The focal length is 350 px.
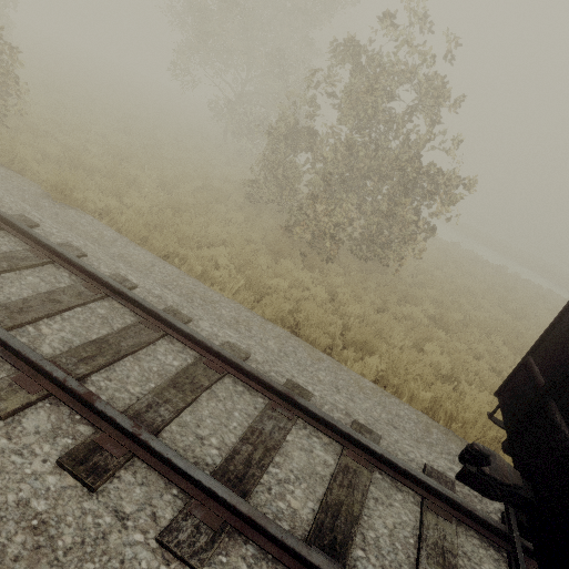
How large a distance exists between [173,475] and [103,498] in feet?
1.74

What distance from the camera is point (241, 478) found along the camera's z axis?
3364 millimetres

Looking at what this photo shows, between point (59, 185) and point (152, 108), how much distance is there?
23.1 meters

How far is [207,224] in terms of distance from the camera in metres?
10.0

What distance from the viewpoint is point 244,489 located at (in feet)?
10.8

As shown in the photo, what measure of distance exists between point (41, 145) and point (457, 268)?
17.4 m

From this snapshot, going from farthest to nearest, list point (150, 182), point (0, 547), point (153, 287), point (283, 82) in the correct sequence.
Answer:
point (283, 82)
point (150, 182)
point (153, 287)
point (0, 547)

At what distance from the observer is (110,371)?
4.05m

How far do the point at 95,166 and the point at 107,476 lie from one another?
1015cm

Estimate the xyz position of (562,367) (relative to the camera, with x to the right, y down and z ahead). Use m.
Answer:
(2.57, 0.77, 3.07)

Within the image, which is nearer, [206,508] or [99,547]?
[99,547]

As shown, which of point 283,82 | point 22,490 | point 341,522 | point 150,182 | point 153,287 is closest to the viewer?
point 22,490

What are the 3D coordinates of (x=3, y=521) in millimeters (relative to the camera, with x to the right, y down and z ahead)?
(-1976, 1685, 2646)

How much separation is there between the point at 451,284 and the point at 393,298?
5339 millimetres

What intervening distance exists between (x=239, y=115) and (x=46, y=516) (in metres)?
21.7

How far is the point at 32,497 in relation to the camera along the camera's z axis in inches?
109

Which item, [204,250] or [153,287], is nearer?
[153,287]

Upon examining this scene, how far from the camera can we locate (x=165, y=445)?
322 centimetres

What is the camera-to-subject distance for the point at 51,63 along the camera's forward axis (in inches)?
1036

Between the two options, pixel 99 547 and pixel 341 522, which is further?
pixel 341 522

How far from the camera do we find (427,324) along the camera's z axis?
1022cm

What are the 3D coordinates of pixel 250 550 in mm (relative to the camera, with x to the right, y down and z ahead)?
(-273, 2182, 2892)

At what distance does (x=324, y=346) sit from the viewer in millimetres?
6999
